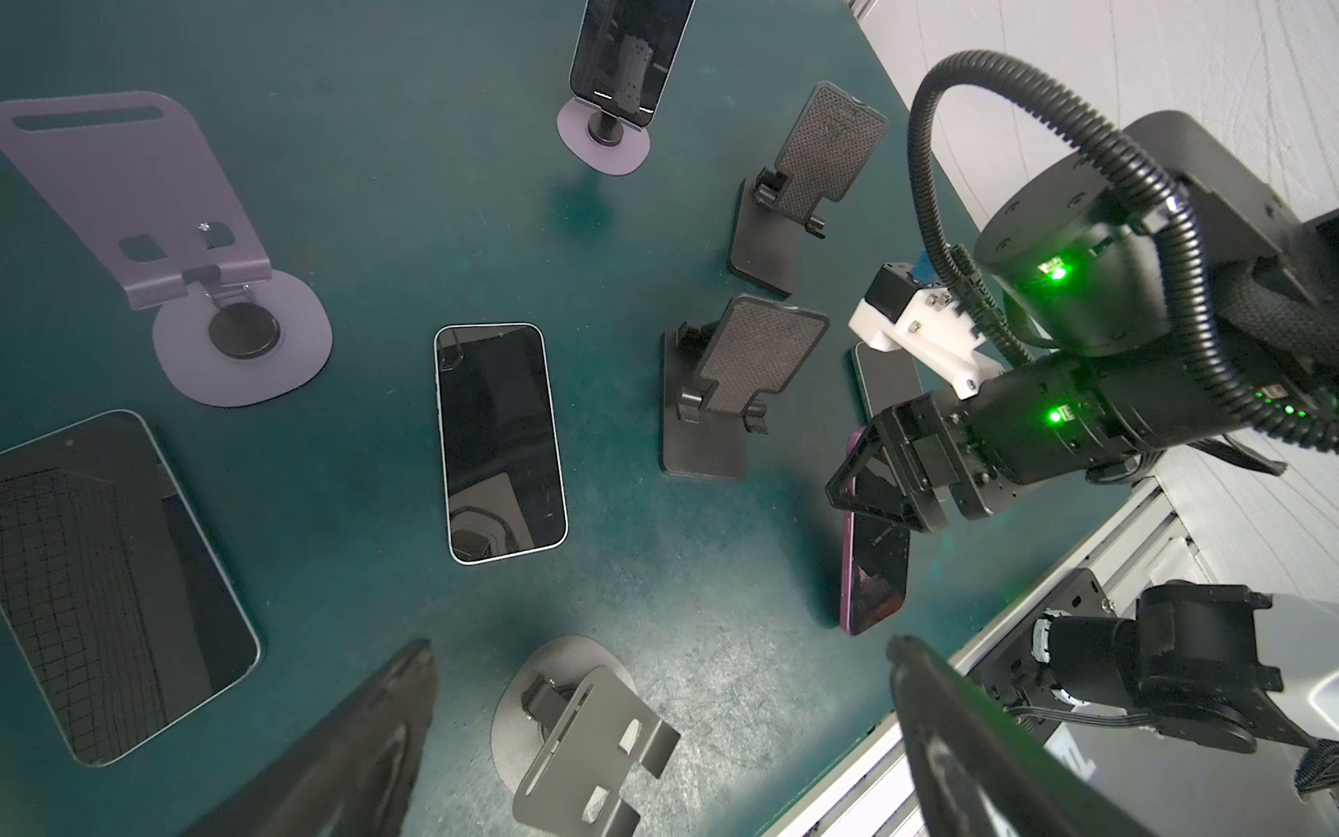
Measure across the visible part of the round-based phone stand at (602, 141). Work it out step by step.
Physical span ≈ 8.2 cm
Endpoints: (557, 120), (643, 160)
Apparent span = √((643 − 557)² + (160 − 120)²) = 95 px
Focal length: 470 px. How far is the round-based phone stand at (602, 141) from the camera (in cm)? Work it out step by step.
Depth = focal length × physical span / apparent span = 470 × 8.2 / 95 = 40.6 cm
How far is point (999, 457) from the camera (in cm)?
24.8
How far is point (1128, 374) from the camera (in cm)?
19.7
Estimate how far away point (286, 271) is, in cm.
30.5
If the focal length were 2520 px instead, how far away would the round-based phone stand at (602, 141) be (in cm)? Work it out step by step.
Depth = focal length × physical span / apparent span = 2520 × 8.2 / 95 = 217.5 cm
